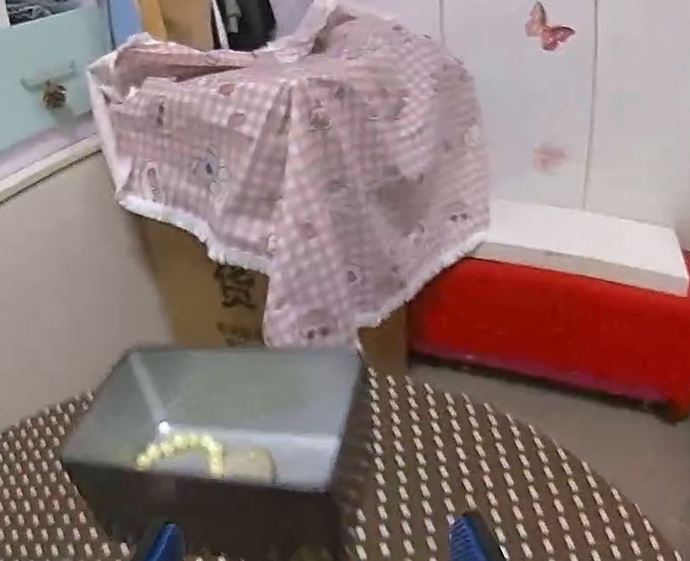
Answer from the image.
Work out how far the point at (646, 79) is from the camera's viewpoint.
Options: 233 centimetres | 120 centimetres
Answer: 120 centimetres
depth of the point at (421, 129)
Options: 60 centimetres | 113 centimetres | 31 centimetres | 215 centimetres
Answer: 113 centimetres
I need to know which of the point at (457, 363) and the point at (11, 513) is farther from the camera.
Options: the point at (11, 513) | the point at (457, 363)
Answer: the point at (457, 363)
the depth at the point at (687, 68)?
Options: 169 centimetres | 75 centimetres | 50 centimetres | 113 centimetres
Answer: 113 centimetres
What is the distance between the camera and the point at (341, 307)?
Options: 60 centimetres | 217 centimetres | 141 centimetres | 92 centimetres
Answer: 92 centimetres
